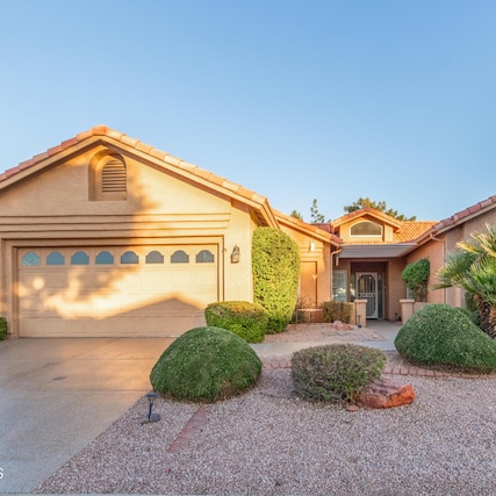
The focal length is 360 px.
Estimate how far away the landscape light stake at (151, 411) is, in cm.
439.1
